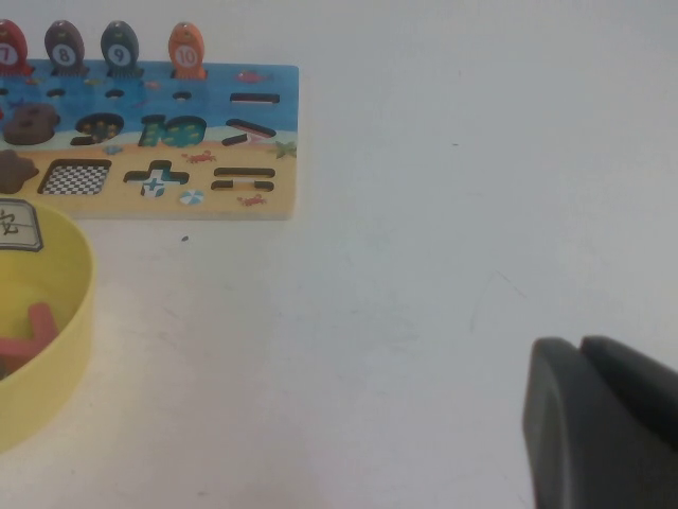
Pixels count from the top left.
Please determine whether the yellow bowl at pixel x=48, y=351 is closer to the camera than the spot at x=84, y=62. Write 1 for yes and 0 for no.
1

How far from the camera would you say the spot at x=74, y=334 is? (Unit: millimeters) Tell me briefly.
The estimated depth of the spot at x=74, y=334 from the camera is 240 mm.

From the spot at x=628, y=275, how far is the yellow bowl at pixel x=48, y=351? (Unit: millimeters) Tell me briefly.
The distance from the spot at x=628, y=275 to the yellow bowl at pixel x=48, y=351 is 271 mm.

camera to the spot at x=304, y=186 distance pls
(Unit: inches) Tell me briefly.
The z-distance from the camera to the spot at x=304, y=186 is 15 in.

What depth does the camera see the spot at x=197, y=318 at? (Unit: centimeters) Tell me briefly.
The camera is separated from the spot at x=197, y=318 by 30 cm.

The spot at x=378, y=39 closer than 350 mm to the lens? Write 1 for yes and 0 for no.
0

